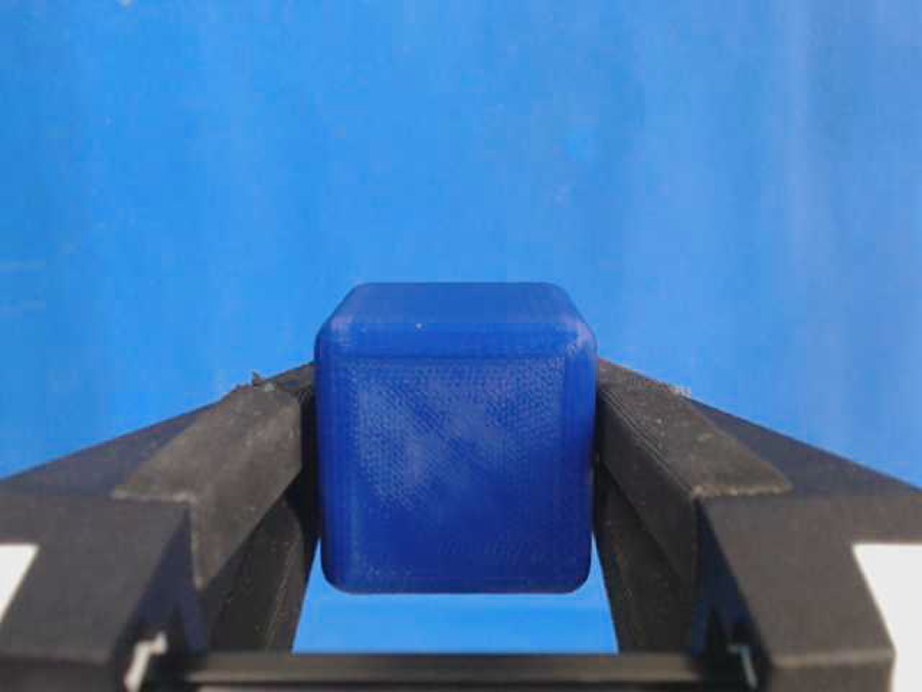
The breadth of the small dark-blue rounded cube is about 0.04 meters.
